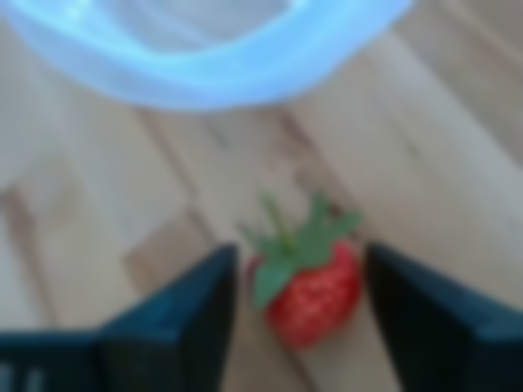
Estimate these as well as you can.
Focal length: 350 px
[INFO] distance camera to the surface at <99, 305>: 14 centimetres.
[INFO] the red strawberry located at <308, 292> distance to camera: 10 centimetres.
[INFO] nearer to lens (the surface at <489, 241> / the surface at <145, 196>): The surface at <489, 241>.
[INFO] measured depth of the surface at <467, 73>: 11 centimetres.
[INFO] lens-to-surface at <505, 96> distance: 10 centimetres.
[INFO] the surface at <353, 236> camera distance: 11 centimetres.
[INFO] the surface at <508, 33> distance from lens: 11 centimetres.
